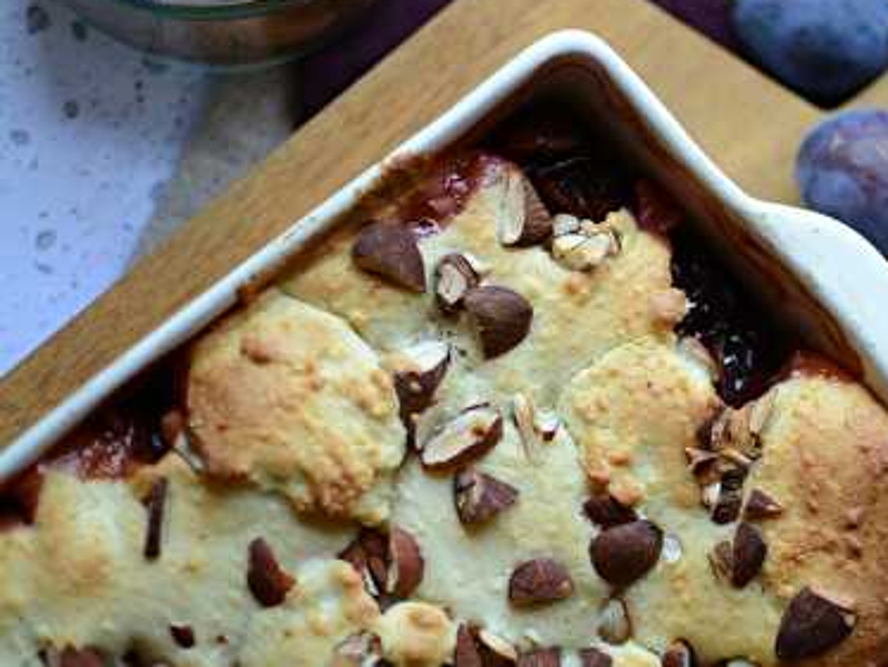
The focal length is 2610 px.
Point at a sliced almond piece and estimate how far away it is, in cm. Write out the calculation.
Pixel: (810, 627)
Opposite edges: (774, 649), (843, 608)
Size in pixels = sqrt((843 - 774)^2 + (649 - 608)^2) = 80 px
Actual size: about 1.7 cm
Distance = focal length * actual size / size in pixels = 2610 * 1.7 / 80 = 55.5 cm
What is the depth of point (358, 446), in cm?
54.9
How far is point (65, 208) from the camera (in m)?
0.635
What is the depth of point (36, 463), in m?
0.547
